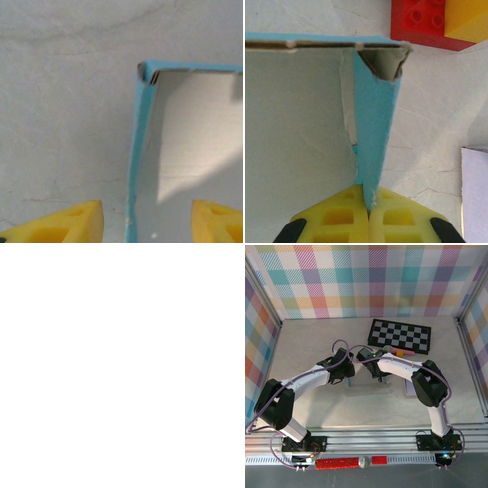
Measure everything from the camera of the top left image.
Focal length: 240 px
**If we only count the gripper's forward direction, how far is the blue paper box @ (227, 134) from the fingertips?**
In the gripper's forward direction, the gap from the tips to the blue paper box @ (227, 134) measures 8.8 centimeters.

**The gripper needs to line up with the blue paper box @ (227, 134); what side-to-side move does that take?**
The side offset from the fingertips to the blue paper box @ (227, 134) works out to 6.1 centimeters to the right.

